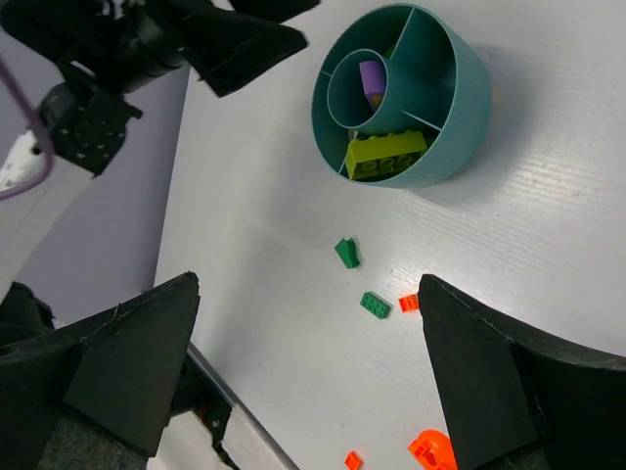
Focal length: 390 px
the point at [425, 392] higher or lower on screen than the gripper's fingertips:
Lower.
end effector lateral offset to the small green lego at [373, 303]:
Right 2.5 in.
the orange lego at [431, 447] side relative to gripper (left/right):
Right.
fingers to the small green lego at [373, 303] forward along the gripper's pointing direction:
5.3 in.
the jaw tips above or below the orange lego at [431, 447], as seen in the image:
Above.
